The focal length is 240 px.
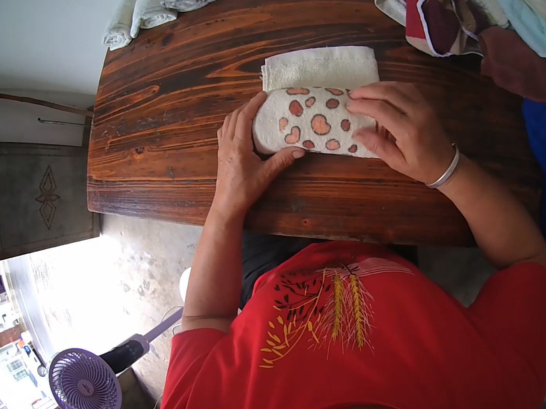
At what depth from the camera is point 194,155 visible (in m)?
0.366

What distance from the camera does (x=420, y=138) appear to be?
0.650 ft

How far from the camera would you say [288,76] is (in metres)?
0.306

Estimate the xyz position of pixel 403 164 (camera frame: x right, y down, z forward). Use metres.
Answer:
(0.137, -0.043, 0.226)

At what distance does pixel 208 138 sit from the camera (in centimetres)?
35.6

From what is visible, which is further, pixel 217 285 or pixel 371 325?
pixel 217 285

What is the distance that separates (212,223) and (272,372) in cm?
20.2

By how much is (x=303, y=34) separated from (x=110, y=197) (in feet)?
1.590

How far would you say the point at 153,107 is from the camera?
1.275 feet

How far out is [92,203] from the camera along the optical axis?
0.470 m

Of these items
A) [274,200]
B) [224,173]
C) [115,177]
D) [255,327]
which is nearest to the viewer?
[255,327]

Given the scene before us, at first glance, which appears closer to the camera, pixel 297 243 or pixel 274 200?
pixel 274 200

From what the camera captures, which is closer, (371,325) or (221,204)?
(371,325)

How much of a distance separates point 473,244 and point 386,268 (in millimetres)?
156

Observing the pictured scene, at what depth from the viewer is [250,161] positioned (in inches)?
11.34

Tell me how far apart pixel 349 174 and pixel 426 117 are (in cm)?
12.9

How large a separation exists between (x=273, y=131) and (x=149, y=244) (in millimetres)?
1445

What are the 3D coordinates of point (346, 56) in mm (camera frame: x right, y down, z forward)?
(99, -209, 282)

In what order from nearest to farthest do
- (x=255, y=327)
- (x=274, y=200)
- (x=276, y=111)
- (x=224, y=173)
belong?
(x=255, y=327) < (x=276, y=111) < (x=224, y=173) < (x=274, y=200)

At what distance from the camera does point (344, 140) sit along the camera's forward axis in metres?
0.255

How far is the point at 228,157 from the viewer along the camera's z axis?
28.7 cm

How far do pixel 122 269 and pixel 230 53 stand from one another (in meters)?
1.844

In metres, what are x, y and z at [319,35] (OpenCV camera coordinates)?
(0.066, -0.259, 0.299)
